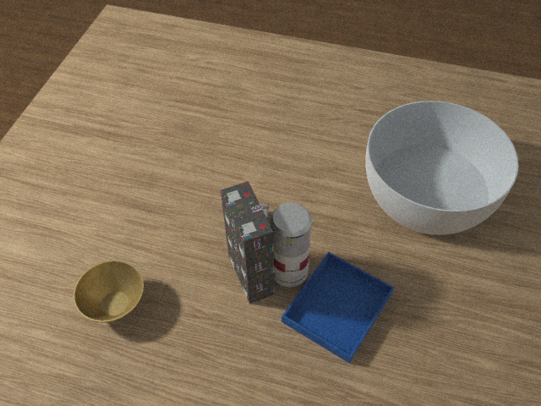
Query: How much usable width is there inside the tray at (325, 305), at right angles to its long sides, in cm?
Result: Around 10 centimetres
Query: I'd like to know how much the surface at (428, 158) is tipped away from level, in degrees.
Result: Around 0 deg
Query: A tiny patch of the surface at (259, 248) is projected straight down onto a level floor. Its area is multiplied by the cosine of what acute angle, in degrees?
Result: Around 90 deg
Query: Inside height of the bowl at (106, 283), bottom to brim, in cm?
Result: Around 4 centimetres
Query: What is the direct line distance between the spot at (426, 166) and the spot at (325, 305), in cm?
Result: Around 30 centimetres
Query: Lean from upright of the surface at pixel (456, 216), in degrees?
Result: Around 1 deg
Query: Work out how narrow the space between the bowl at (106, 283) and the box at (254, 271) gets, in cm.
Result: Around 13 centimetres
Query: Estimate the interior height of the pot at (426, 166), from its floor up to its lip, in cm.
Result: Around 8 centimetres
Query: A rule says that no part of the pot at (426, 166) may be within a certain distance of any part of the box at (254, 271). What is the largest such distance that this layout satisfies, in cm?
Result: Around 19 centimetres
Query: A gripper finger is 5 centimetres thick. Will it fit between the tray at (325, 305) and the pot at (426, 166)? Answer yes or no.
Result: Yes
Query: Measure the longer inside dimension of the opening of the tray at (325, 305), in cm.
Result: Around 12 centimetres
